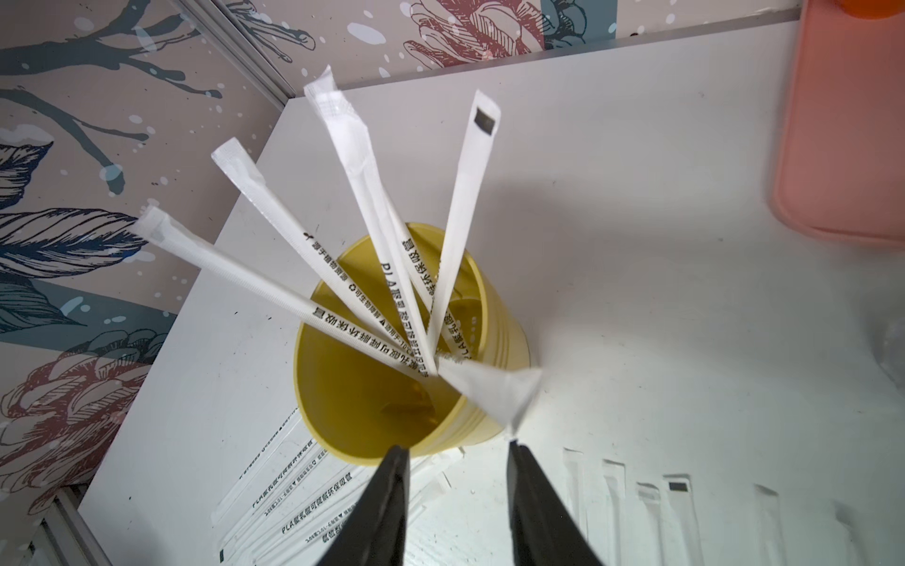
Input: Starting from the centre of the picture, which direction leads toward the pink tray at [825, 185], right or left?
A: left
B: right
Output: B: right
Input: Should someone who says the gripped straw at [230, 158] appears left of the gripper in the wrist camera view be corrected?
A: yes
B: no
Output: B: no
Input: If grasping right here misses the gripped straw at [230, 158], should the retry be further to the right or left in the camera view?
A: right
B: left
Output: B: left
